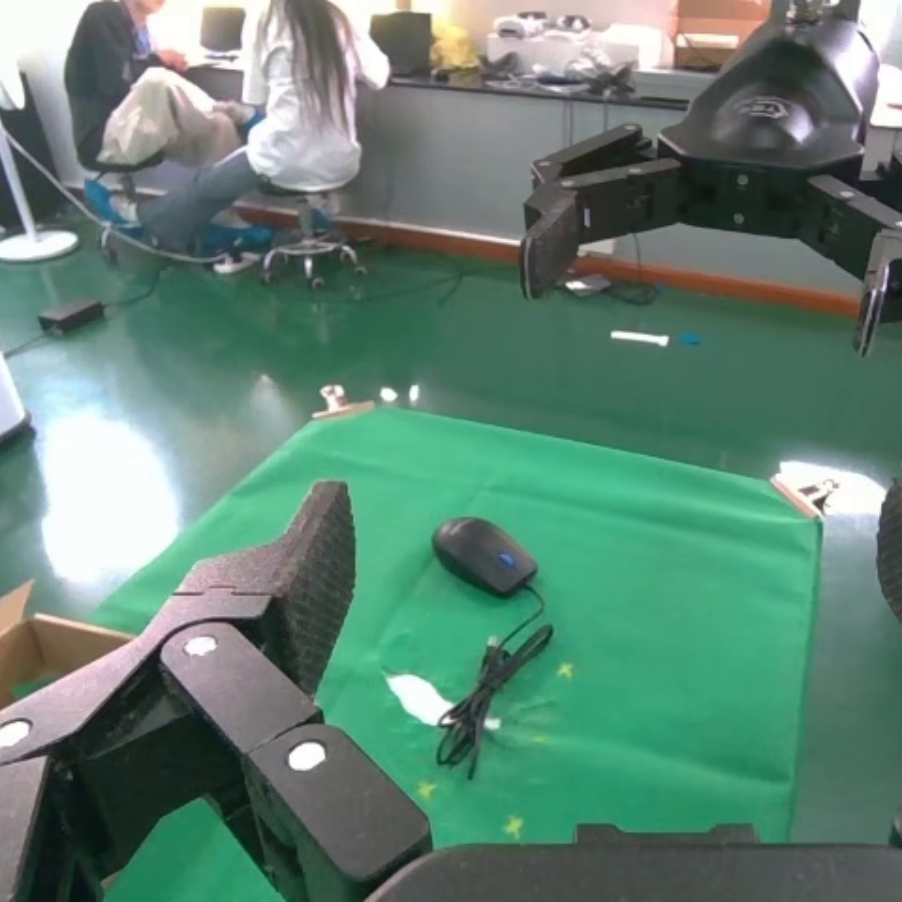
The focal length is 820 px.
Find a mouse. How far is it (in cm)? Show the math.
Pixel: (480, 553)
Endpoints: (462, 579), (505, 531)
Span in the image = √((505 − 462)² + (579 − 531)²) = 64 px
Real span ≈ 5.9 cm
Depth = focal length × real span / span in the image = 820 × 5.9 / 64 = 75.6 cm
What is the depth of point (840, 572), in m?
1.94
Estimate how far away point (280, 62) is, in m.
2.53
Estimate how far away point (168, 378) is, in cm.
266.6
